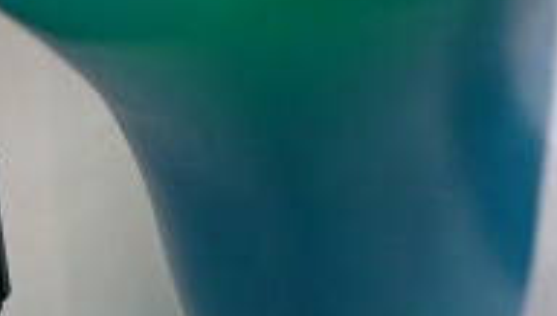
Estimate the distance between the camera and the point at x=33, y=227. around 7.8 inches
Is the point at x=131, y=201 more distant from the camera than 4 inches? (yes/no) yes
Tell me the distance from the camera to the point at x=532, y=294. around 6.3 inches
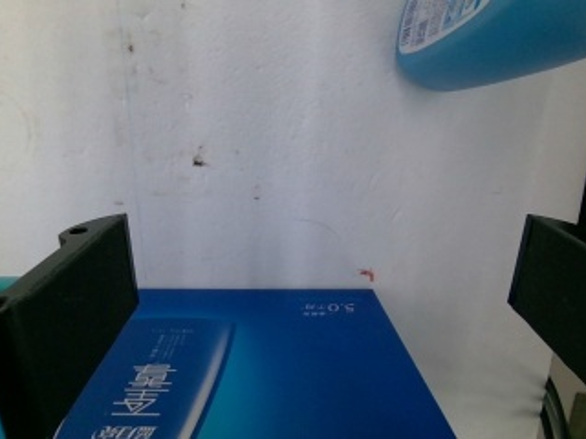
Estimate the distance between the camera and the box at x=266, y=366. around 7.3 inches
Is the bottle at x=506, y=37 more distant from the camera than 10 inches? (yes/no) no
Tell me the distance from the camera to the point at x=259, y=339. around 8.2 inches
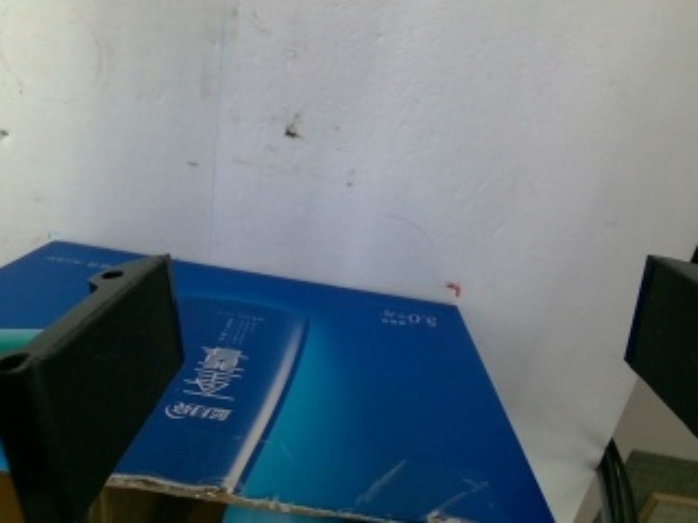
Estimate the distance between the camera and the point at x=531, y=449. around 13.3 inches
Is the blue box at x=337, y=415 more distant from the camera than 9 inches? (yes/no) no
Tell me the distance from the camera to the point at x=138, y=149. around 10.2 inches
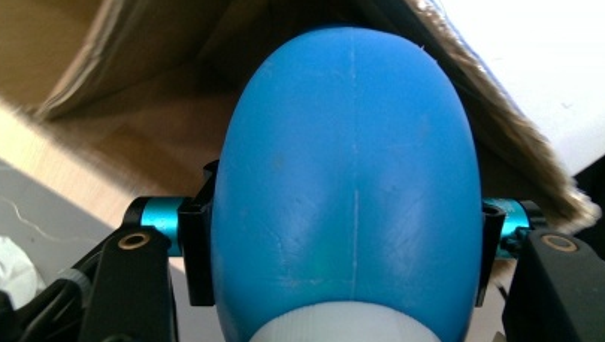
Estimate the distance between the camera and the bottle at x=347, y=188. around 2.6 inches
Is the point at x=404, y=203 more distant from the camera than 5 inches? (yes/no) no
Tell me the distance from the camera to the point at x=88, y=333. around 2.0 inches
